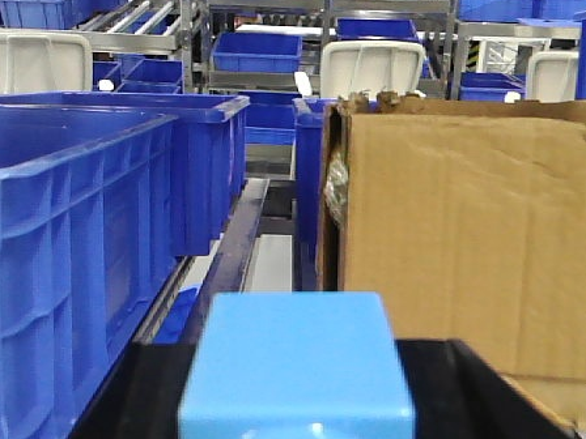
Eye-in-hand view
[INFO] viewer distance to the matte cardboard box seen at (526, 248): 38.5 centimeters
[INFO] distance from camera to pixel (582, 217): 37.7 centimeters
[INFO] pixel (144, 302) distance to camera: 57.0 centimeters
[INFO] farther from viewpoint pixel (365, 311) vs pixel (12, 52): Pixel (12, 52)
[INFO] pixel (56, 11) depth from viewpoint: 265.7 centimeters
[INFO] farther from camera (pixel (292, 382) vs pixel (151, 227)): Pixel (151, 227)
